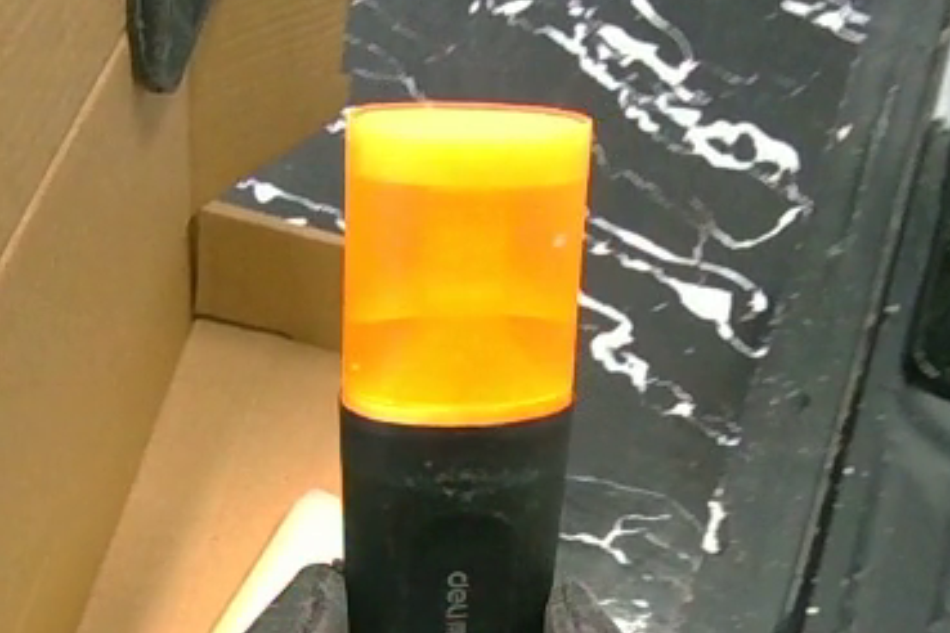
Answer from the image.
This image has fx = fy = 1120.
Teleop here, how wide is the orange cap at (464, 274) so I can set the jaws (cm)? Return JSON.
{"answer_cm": 2.6}
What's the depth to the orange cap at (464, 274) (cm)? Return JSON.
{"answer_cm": 11.7}
